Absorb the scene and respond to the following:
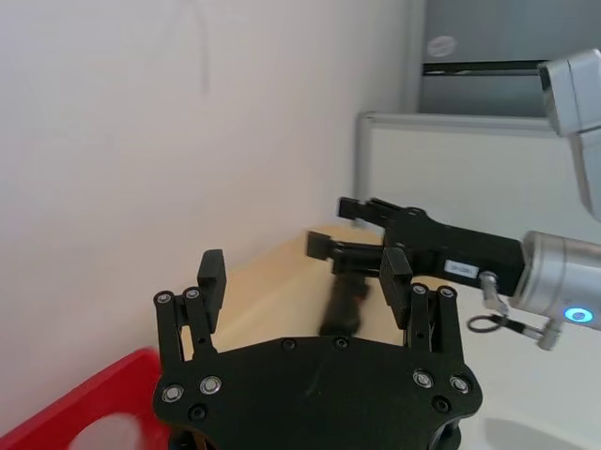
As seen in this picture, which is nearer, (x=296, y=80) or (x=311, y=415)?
(x=311, y=415)

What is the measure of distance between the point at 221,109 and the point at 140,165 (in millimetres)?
143

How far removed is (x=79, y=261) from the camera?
0.393 m

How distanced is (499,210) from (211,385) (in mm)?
756

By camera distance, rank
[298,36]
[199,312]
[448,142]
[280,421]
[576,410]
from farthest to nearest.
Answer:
1. [448,142]
2. [298,36]
3. [576,410]
4. [199,312]
5. [280,421]

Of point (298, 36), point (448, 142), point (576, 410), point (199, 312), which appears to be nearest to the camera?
point (199, 312)

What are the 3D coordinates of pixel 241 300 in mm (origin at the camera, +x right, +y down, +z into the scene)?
(-83, 100, 518)

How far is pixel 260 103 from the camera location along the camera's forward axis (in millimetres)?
566

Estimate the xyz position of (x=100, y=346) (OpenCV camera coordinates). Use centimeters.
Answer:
(-23.7, 13.9, 43.5)

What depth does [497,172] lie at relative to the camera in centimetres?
70.3

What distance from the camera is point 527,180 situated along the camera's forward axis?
67.9 centimetres

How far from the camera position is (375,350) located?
112 millimetres

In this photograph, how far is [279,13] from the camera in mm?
556

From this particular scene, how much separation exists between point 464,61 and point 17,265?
3.093 ft

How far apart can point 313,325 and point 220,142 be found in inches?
11.24

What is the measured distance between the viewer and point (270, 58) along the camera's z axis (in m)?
0.562

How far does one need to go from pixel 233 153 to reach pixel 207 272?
16.12 inches

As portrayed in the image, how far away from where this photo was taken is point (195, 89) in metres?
0.466

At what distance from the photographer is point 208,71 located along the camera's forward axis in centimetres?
47.6

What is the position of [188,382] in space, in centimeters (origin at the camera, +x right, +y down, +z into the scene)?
(-3.1, 4.3, 10.3)

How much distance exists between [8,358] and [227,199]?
314 millimetres

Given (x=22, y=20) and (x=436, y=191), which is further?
(x=436, y=191)
